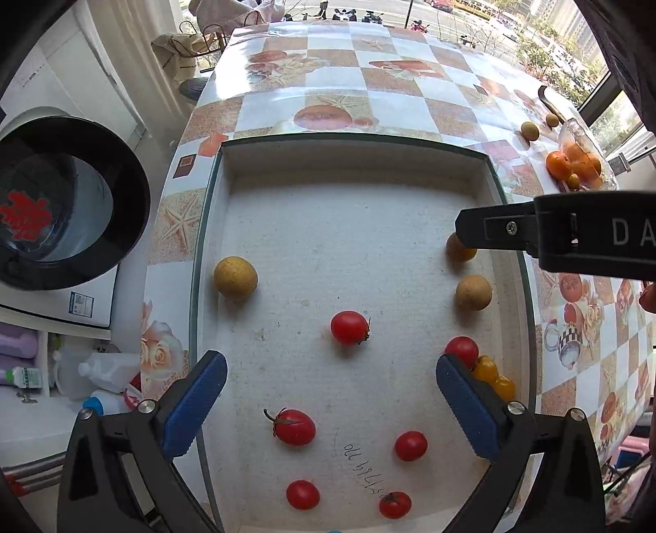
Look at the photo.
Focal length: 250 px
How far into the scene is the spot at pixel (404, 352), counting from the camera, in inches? 5.9in
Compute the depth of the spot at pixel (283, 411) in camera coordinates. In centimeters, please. 13.0cm
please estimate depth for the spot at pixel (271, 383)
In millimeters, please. 144mm
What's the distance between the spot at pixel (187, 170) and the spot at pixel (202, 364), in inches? 7.0in
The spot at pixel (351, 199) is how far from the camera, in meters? 0.176m
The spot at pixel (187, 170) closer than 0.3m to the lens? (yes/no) yes
